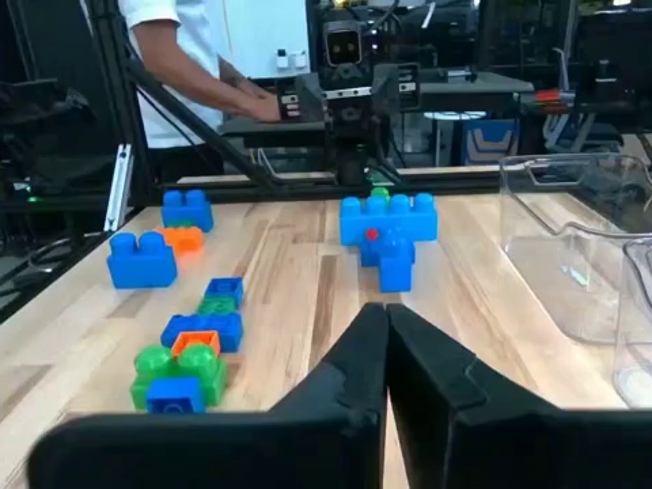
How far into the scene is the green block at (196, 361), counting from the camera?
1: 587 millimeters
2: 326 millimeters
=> 2
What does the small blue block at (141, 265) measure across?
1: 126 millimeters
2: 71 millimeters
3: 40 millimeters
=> 2
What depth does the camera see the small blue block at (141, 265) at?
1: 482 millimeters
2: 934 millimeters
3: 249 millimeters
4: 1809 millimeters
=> 1
